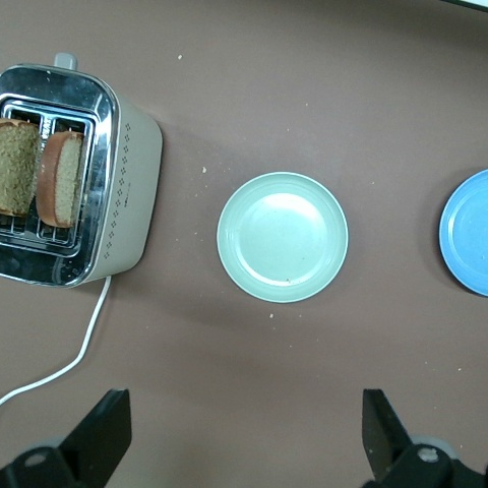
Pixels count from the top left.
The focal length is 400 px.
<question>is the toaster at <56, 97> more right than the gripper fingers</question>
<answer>no</answer>
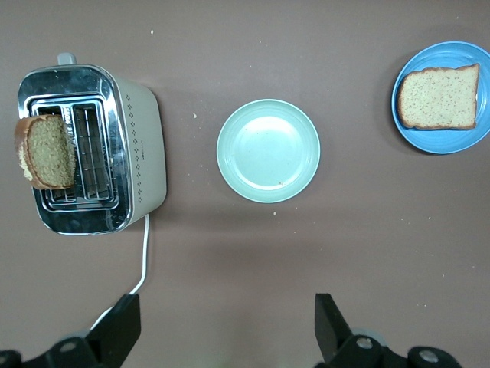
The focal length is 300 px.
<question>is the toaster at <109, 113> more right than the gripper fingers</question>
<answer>no</answer>
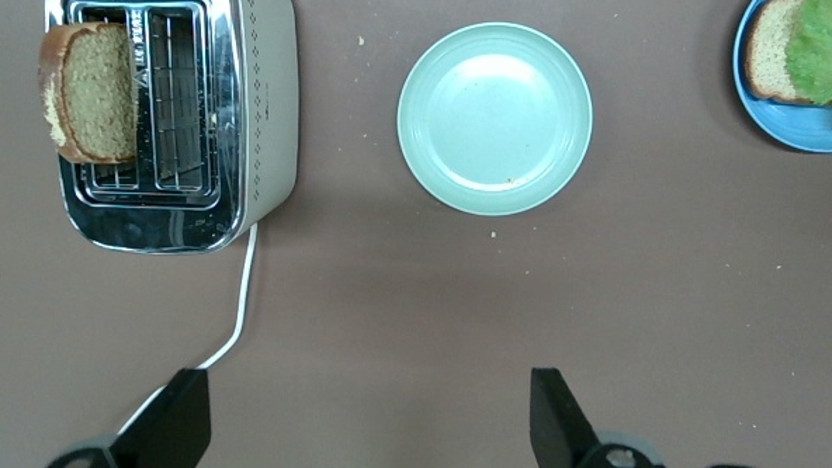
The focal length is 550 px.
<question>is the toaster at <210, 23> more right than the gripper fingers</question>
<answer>no</answer>
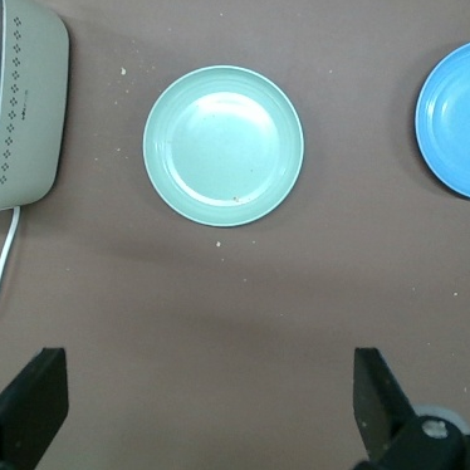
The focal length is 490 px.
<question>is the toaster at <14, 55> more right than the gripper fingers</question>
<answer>no</answer>
